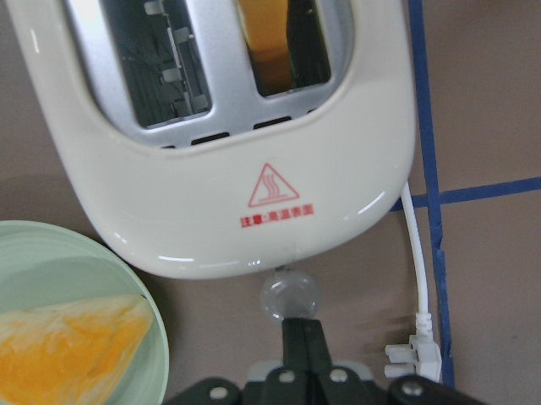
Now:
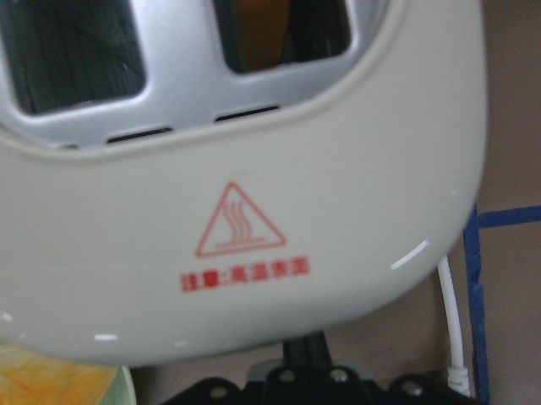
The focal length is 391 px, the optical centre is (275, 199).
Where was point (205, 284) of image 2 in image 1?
[254, 223]
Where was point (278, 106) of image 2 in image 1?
[291, 117]
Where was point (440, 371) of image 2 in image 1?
[410, 317]
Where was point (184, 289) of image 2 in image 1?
[242, 226]
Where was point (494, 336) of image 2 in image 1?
[454, 291]
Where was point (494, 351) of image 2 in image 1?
[454, 303]
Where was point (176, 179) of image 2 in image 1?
[236, 161]
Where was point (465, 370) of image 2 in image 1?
[429, 315]
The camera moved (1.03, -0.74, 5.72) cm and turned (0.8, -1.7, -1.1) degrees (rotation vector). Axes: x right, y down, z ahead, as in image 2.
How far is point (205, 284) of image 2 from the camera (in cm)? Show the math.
Same point in image 1: (254, 223)
Lens distortion: small
With the camera's turn undone = (254, 223) rotated by (-0.8, 1.7, 1.1) degrees = (265, 228)
Shift in x = 265 − 205 = 60 px
Pixels from centre = 265 − 275 = -10 px
Depth = (focal length × move right − pixels from centre × move ahead) ÷ shift = (391 × 1.03 − (-10) × 5.72) ÷ 60 = (402.73 − (-57.2)) ÷ 60 = 459.93 ÷ 60 = 7.7 cm
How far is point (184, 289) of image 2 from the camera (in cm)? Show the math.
Same point in image 1: (242, 226)
Lens distortion: small
With the camera's turn undone = (242, 226) rotated by (-0.8, 1.7, 1.1) degrees = (253, 231)
Shift in x = 253 − 184 = 69 px
Pixels from centre = 253 − 275 = -22 px
Depth = (focal length × move right − pixels from centre × move ahead) ÷ shift = (391 × 1.03 − (-22) × 5.72) ÷ 69 = (402.73 − (-125.84)) ÷ 69 = 528.57 ÷ 69 = 7.7 cm
